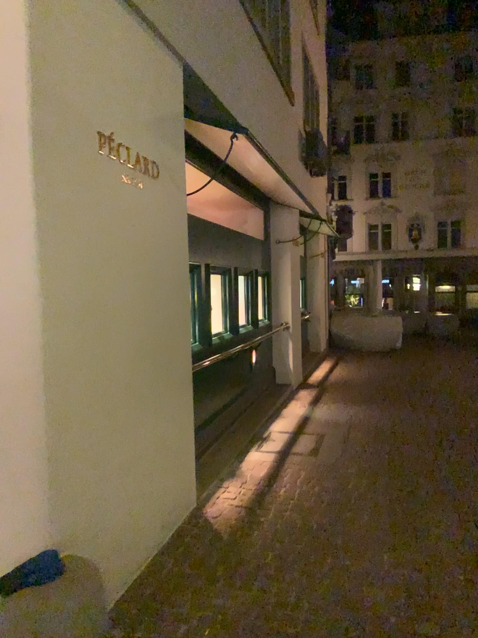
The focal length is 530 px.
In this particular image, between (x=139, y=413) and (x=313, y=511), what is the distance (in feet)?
5.08

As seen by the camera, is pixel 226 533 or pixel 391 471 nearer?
pixel 226 533

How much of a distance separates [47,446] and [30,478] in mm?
167

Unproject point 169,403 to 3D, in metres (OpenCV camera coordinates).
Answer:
(-0.43, 0.57, 3.34)

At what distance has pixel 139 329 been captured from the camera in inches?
115

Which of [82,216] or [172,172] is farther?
[172,172]

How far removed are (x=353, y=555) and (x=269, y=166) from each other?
3.15 meters

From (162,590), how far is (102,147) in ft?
7.22

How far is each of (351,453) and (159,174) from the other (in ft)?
9.76

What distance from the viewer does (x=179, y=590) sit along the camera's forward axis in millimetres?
2693

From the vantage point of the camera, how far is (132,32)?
2.83m

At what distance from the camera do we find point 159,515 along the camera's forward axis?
313cm

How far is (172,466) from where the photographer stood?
11.1ft

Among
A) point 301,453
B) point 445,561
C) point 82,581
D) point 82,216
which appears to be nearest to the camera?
point 82,581

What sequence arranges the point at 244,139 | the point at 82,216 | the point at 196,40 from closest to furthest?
the point at 82,216 < the point at 196,40 < the point at 244,139

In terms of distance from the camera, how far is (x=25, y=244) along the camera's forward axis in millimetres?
2074

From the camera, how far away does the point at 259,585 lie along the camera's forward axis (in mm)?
2768

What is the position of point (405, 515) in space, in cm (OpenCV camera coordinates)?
(115, 139, 365)

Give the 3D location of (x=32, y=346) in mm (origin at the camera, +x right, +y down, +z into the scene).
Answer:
(-817, 137, 2119)

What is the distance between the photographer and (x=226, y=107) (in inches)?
171

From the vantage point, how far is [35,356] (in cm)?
212

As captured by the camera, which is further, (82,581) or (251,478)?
(251,478)

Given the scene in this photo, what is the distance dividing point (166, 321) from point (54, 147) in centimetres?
144
